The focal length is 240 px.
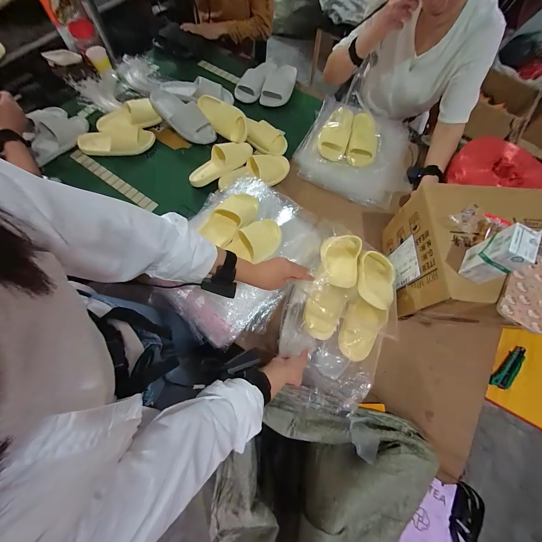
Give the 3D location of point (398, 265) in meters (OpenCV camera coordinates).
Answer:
(0.337, -0.013, 0.640)

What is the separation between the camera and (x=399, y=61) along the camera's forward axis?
760mm

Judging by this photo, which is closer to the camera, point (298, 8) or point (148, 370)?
point (148, 370)

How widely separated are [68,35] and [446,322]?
1.580 metres

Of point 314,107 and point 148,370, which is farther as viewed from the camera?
point 314,107

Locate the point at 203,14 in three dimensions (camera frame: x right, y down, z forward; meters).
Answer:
(-0.300, -1.142, 1.076)

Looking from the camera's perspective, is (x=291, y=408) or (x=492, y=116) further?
(x=492, y=116)

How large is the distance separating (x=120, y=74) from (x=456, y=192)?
1.206m

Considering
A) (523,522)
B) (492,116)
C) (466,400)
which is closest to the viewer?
(466,400)

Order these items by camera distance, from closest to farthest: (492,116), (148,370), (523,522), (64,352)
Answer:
(64,352) → (148,370) → (523,522) → (492,116)

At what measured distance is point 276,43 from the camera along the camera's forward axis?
6.165ft

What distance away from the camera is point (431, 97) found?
82.1cm

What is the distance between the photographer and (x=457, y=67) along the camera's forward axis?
722 mm

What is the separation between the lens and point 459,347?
64.3 centimetres

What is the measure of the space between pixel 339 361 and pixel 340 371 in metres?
0.024

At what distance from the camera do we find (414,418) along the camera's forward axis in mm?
588

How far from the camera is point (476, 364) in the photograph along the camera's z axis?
0.612 m

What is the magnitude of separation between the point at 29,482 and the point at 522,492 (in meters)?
1.701

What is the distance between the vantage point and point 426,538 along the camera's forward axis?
55.7 centimetres

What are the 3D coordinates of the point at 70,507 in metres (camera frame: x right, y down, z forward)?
(-0.138, 0.163, 0.167)

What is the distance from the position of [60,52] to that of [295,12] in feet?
5.409

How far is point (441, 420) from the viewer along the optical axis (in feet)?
1.890

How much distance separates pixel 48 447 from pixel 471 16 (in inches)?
46.90
